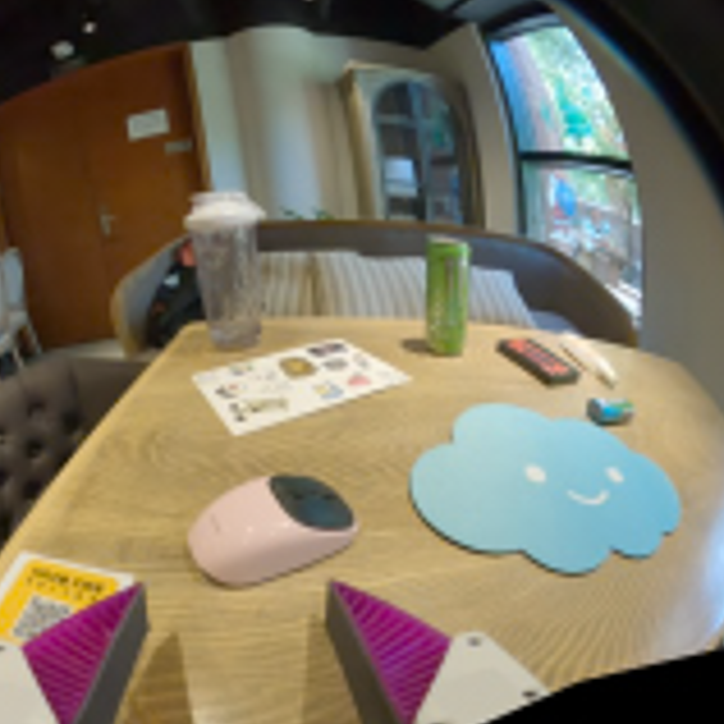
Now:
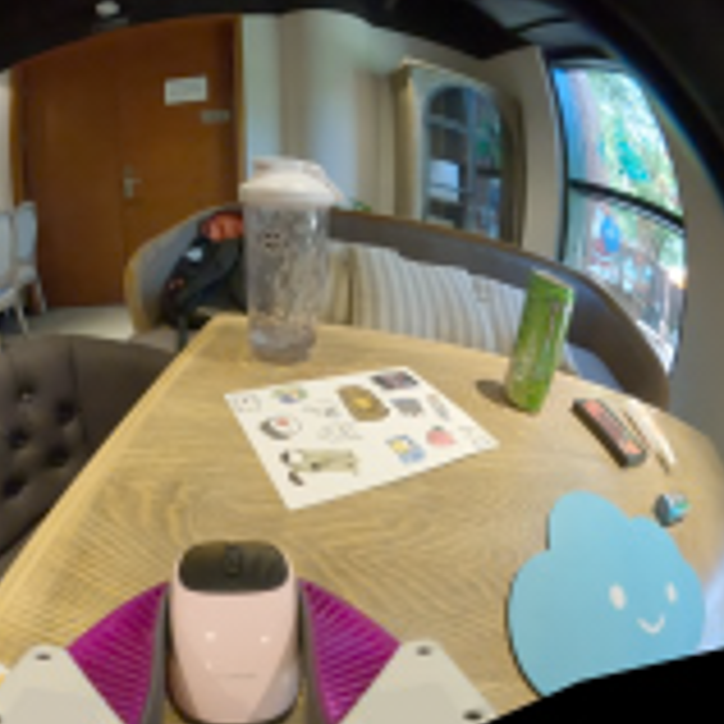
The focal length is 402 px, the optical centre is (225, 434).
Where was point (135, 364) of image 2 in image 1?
[125, 375]
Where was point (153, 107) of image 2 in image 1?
[119, 145]
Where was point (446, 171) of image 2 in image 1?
[401, 167]
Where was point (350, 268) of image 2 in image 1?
[313, 273]
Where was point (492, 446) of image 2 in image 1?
[405, 381]
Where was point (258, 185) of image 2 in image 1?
[198, 215]
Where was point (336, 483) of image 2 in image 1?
[270, 416]
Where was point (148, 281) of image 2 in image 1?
[133, 310]
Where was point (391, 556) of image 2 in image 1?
[309, 454]
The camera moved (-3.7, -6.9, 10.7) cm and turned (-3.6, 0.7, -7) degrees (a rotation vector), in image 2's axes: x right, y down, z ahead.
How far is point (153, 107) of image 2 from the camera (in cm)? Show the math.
In image 1: (119, 145)
Lens distortion: too large to triangulate
Estimated depth ≈ 215.3 cm
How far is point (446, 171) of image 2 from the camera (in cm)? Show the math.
In image 1: (401, 167)
Lens distortion: too large to triangulate
Estimated depth ≈ 173.8 cm
